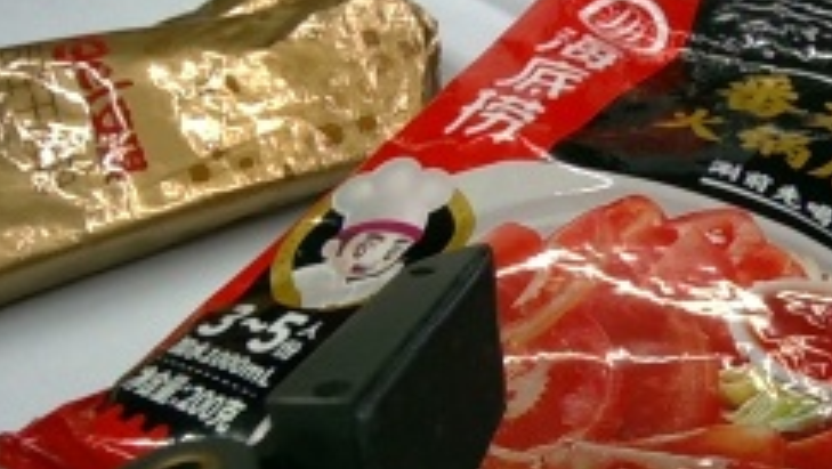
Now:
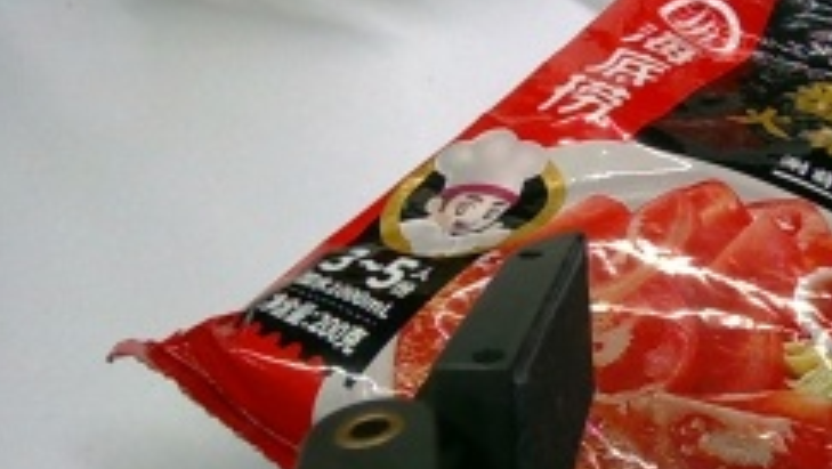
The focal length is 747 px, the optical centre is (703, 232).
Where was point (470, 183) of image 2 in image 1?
[370, 220]
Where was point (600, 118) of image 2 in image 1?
[512, 136]
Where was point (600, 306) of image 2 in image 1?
[512, 348]
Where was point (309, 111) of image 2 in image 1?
hidden
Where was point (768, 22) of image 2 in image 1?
[696, 16]
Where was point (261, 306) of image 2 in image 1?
[126, 384]
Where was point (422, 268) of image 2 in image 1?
[311, 323]
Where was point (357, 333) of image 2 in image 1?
[234, 407]
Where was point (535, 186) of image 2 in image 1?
[442, 218]
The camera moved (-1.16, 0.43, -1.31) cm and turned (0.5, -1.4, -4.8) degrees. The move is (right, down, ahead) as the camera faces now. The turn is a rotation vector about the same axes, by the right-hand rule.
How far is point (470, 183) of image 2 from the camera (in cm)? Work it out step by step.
Match in image 1: (370, 220)
Lens distortion: small
With the camera's turn undone = (370, 220) rotated by (-0.5, 1.4, 4.8) degrees = (394, 200)
Parallax in x = 394 - 470 = -76 px
Pixels from centre = 394 - 703 = -309 px
Depth = (focal length * move right - pixels from centre * move ahead) / parallax = (747 * (-1.16) - (-309) * (-1.31)) / (-76) = (-866.52 - 404.79) / (-76) = -1271.31 / (-76) = 16.7 cm
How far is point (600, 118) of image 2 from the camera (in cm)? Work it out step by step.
Match in image 1: (512, 136)
Lens distortion: small
With the camera's turn undone = (512, 136) rotated by (-0.5, 1.4, 4.8) degrees = (540, 128)
Parallax in x = 540 - 600 = -60 px
Pixels from centre = 540 - 703 = -163 px
Depth = (focal length * move right - pixels from centre * move ahead) / parallax = (747 * (-1.16) - (-163) * (-1.31)) / (-60) = (-866.52 - 213.53) / (-60) = -1080.05 / (-60) = 18.0 cm
